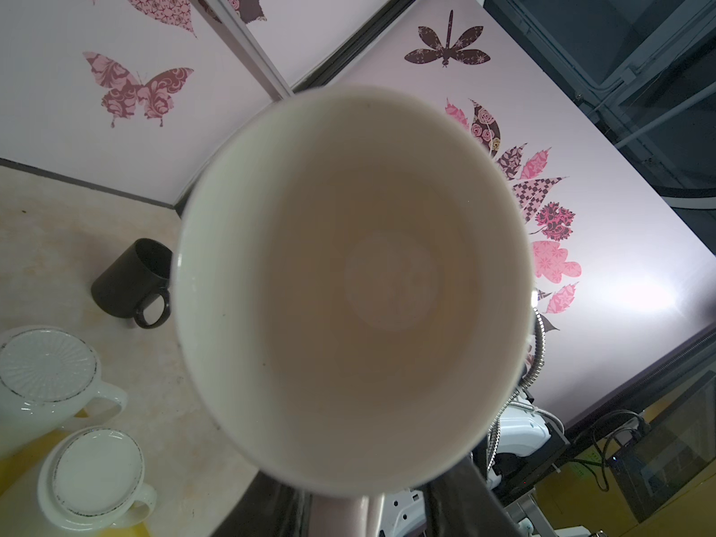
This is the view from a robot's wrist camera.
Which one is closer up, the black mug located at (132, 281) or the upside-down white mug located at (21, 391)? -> upside-down white mug
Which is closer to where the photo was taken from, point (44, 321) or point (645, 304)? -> point (44, 321)
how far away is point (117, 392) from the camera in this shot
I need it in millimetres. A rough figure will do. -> 338
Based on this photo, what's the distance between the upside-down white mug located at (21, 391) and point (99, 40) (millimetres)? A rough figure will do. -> 513
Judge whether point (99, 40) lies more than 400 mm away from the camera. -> Yes
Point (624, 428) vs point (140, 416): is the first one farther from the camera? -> Yes
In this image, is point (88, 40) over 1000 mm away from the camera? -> No
